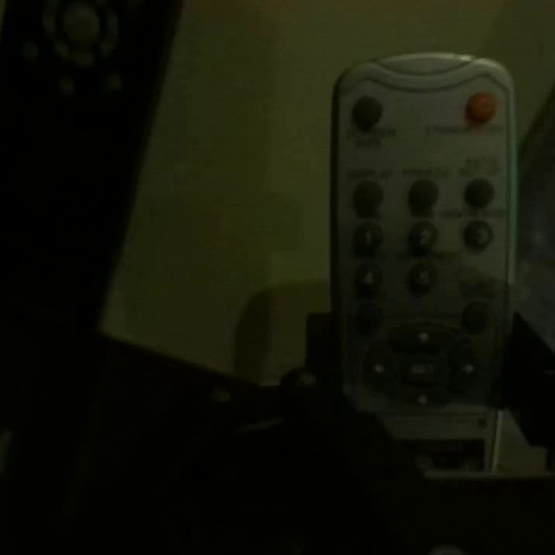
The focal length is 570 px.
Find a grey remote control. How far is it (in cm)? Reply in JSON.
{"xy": [424, 191], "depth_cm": 13.5}
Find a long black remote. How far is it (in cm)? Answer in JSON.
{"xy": [82, 47], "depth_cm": 18.3}
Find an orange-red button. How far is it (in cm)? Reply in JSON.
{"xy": [479, 112], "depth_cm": 13.1}
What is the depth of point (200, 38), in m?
0.196
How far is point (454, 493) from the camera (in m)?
0.089
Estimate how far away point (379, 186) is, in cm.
13.6
